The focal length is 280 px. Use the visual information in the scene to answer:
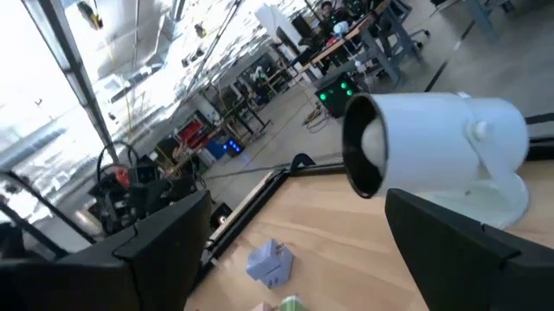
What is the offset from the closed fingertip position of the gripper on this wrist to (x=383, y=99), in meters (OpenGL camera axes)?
(0.089, 0.069, -0.150)

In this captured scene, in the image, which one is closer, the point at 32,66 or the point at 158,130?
the point at 32,66

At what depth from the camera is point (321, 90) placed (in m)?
3.78

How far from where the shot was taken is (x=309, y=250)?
0.48 m

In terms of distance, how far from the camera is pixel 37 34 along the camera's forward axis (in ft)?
9.93

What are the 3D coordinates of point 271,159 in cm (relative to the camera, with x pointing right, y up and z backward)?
(-8.3, -7.8, -450.2)

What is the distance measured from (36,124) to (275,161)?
134.66 inches

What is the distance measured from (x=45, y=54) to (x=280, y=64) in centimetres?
348.2

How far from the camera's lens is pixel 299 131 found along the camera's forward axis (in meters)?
4.67

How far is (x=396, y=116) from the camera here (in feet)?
0.81

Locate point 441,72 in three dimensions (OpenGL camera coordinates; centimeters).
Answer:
(162.9, 80.9, -276.6)

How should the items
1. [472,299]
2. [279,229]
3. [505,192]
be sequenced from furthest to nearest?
[279,229], [505,192], [472,299]

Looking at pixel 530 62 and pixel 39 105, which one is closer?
pixel 530 62

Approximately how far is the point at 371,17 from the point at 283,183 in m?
2.92

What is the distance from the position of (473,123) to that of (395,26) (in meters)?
3.58

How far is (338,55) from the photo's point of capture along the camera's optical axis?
3540mm

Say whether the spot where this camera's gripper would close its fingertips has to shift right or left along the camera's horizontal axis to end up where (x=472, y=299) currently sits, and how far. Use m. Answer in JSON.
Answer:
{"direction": "right", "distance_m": 0.037}

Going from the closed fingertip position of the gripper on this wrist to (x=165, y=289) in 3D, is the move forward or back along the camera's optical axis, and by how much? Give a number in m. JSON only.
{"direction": "back", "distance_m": 0.037}

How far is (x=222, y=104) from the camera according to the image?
519.8 centimetres

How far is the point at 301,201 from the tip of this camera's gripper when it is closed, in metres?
0.55

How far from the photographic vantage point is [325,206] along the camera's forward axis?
1.828 ft

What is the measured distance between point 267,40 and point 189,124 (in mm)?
2119

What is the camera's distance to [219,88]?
5.14 metres

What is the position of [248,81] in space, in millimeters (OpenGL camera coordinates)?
(-514, 1356, -5228)

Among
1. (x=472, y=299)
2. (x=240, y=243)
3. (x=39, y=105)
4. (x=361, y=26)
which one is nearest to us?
(x=472, y=299)

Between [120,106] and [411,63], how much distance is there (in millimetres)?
4506

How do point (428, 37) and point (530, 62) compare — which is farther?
point (428, 37)
